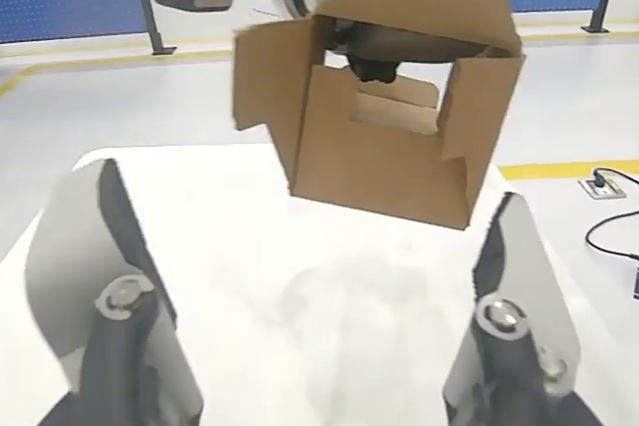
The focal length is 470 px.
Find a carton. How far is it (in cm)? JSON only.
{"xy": [387, 132], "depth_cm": 19.4}
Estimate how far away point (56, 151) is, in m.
2.006
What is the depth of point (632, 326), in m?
1.144
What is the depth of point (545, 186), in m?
1.660
